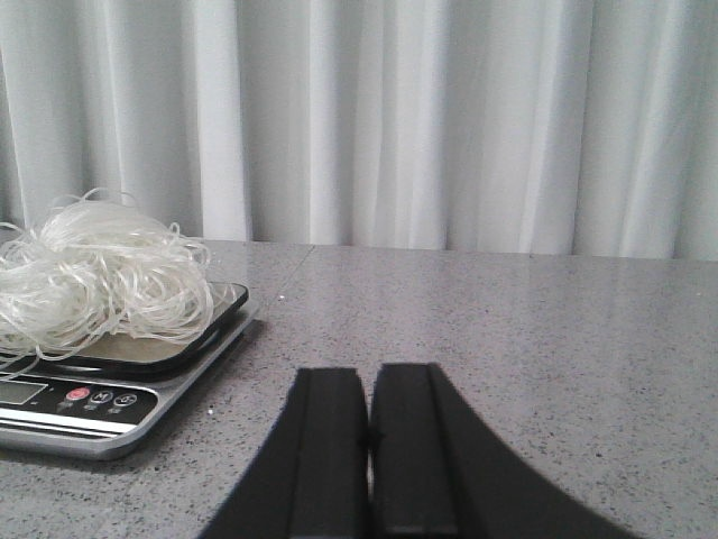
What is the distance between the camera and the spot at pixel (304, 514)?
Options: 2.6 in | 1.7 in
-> 2.6 in
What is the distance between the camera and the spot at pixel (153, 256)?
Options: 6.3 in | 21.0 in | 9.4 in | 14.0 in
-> 14.0 in
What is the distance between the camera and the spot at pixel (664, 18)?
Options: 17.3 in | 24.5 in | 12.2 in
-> 24.5 in
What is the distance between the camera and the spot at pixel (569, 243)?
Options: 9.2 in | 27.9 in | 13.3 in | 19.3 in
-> 27.9 in
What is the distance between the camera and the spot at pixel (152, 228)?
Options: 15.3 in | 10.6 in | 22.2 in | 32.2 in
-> 15.3 in
